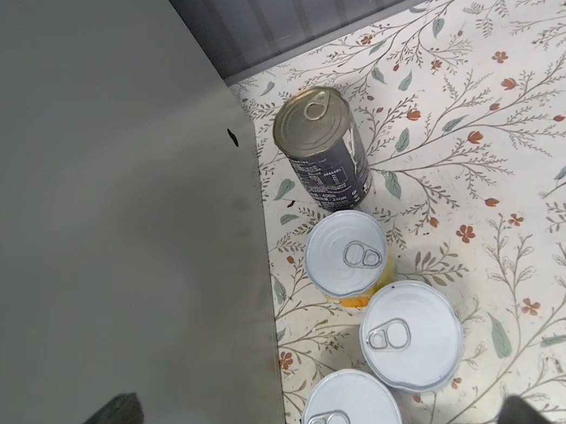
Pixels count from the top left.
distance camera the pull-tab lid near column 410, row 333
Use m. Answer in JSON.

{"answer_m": 0.273}

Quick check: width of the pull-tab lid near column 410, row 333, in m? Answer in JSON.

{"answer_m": 0.074}

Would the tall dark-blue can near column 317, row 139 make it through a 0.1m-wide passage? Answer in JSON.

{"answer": true}

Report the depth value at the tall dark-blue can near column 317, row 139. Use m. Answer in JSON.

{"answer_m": 0.321}

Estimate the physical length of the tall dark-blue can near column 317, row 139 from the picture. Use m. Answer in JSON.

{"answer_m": 0.121}

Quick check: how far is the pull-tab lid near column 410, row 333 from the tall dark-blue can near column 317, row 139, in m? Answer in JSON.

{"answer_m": 0.168}

